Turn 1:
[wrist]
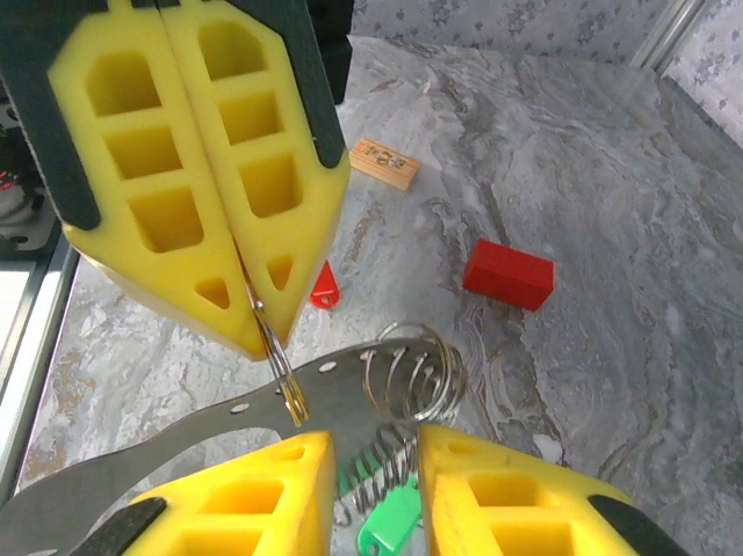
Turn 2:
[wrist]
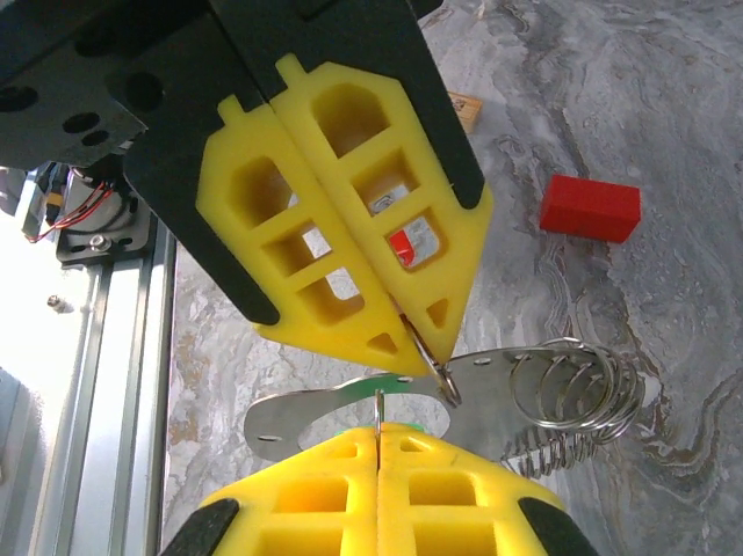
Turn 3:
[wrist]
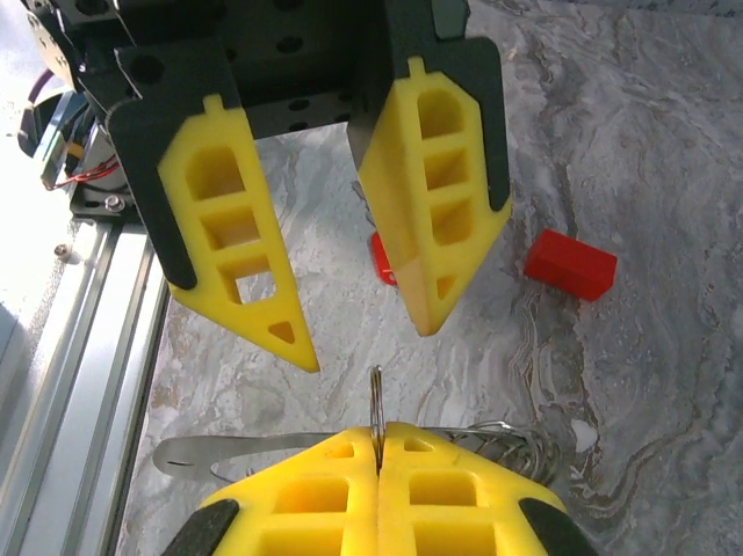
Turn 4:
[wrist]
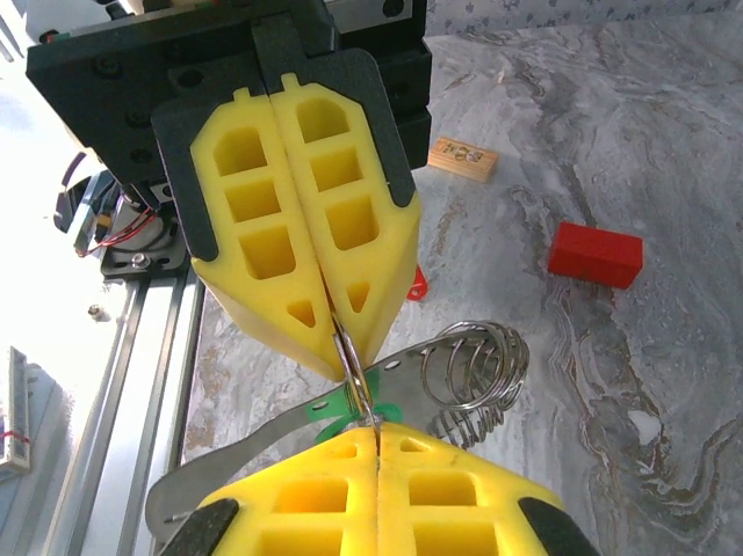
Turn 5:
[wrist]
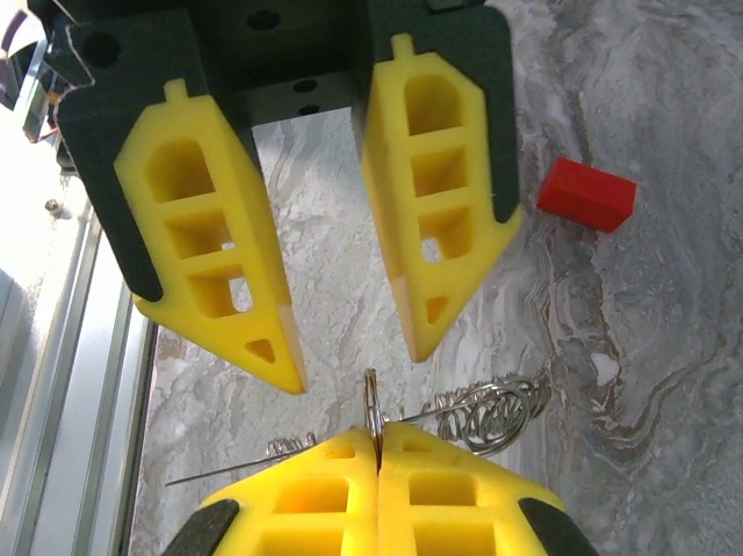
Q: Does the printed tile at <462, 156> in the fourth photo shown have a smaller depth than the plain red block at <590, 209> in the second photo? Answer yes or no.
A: No.
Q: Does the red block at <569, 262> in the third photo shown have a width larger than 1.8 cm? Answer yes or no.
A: Yes.
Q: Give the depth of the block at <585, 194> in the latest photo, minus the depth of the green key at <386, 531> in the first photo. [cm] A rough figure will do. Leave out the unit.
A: 9
